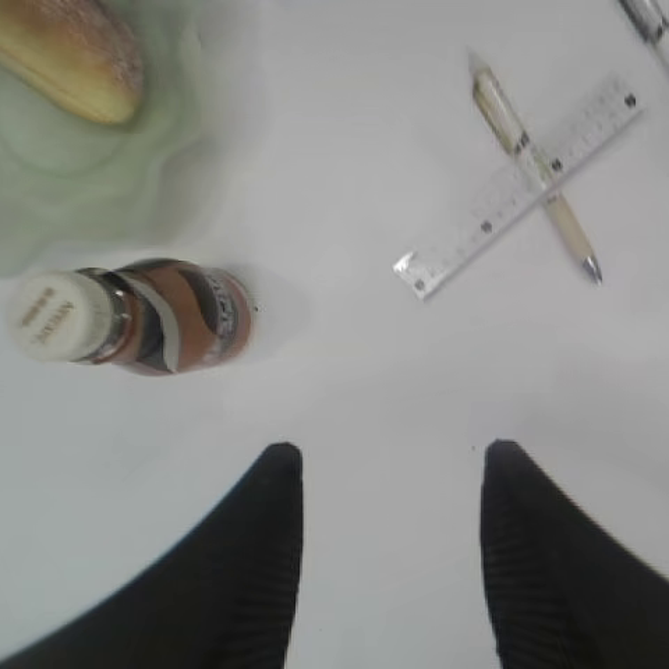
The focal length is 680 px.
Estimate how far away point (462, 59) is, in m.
0.39
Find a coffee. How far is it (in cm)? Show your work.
Pixel: (144, 314)
Edges: (133, 264), (133, 370)
Size in the image = 370 - 264 = 106 px
Actual size ≈ 4.5 cm
Distance = focal length · actual size / size in the image = 680 · 4.5 / 106 = 28.9 cm
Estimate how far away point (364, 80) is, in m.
0.40
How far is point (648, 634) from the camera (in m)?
0.07
